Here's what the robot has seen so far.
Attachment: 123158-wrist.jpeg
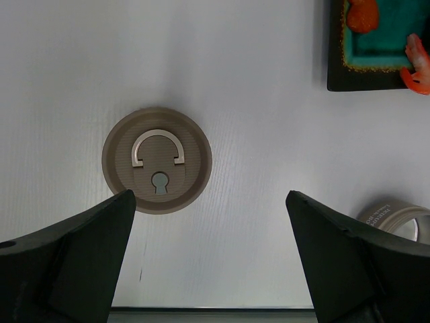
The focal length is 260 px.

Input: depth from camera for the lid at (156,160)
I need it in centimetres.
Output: 27.7 centimeters
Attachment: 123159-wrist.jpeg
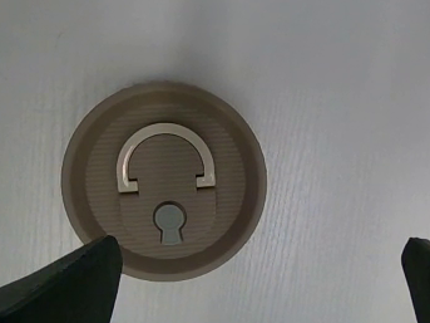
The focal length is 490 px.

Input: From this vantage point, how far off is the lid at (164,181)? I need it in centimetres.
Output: 28.3 centimeters
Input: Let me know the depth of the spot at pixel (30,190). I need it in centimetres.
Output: 29.4 centimeters
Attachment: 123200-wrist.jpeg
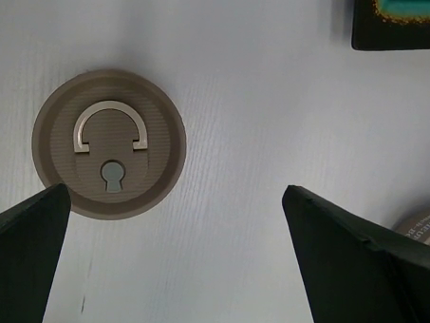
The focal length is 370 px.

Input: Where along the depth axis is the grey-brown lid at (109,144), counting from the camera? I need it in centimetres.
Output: 27.3 centimeters
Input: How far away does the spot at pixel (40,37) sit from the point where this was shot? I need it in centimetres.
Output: 26.0 centimeters
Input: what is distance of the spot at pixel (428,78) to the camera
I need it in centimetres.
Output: 34.6 centimeters
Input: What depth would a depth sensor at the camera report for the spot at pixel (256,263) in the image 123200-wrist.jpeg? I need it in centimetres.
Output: 34.4 centimeters
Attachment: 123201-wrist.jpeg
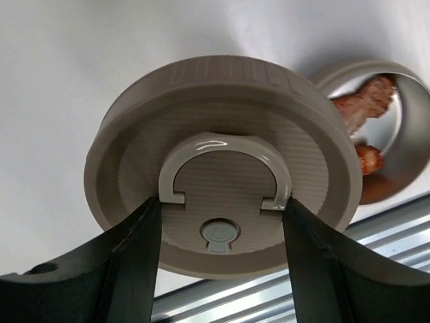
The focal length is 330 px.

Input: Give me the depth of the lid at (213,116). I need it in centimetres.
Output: 12.1 centimeters
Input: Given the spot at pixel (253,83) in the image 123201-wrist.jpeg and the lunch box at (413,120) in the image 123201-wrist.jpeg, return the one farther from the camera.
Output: The lunch box at (413,120) in the image 123201-wrist.jpeg
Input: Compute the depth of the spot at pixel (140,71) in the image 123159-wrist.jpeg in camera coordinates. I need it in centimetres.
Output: 29.1 centimeters
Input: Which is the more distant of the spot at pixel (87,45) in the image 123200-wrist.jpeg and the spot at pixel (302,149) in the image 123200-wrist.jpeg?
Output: The spot at pixel (302,149) in the image 123200-wrist.jpeg
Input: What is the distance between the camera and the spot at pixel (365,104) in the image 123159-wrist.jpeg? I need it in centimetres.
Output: 30.2 centimeters
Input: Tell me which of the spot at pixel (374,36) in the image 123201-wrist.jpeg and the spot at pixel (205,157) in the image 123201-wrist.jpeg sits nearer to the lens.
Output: The spot at pixel (205,157) in the image 123201-wrist.jpeg
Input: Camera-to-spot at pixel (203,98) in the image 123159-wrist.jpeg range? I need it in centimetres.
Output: 28.3 centimeters
